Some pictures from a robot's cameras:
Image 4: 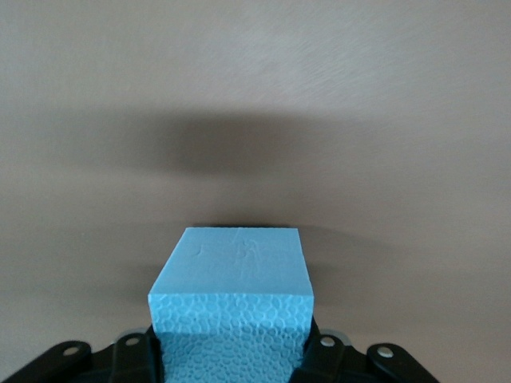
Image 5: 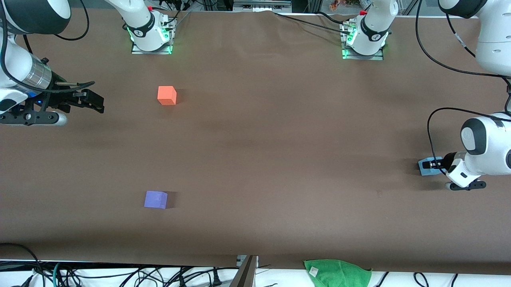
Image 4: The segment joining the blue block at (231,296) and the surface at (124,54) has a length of 0.13 m.
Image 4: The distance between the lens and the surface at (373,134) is 0.16 m.
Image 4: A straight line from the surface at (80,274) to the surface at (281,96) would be 0.16 m long.
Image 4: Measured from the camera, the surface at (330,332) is 0.12 m away.
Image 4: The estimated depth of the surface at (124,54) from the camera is 0.15 m.
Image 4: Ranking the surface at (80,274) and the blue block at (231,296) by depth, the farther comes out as the surface at (80,274).
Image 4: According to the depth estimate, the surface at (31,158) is 0.17 m from the camera.
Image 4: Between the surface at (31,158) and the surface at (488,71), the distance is 0.25 m.
